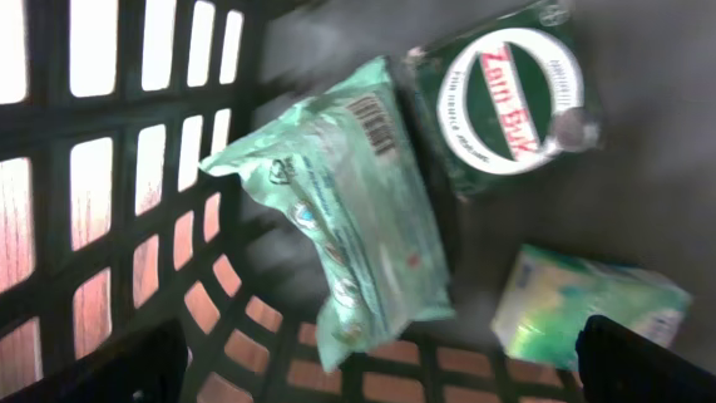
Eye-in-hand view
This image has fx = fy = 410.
Q: Tell me if the point at (147,353) is nearer to the camera than 4 centimeters. Format: JSON
A: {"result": false}
Q: Please tell me the depth of the point at (611,21) as seen from the camera. Give it in cm. Format: JSON
A: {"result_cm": 16.8}
Q: camera to the point at (192,270) distance pls
Give it in cm. Format: JSON
A: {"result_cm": 16.6}
Q: i need the depth for the point at (529,112)
Give it in cm. Format: JSON
A: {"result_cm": 16.0}
Q: Need depth of the point at (322,210) from the camera. Give it in cm. Format: JSON
A: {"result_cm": 14.6}
Q: From where this photo was taken, how far away is the point at (544,97), in cm? Format: JSON
A: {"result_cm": 15.8}
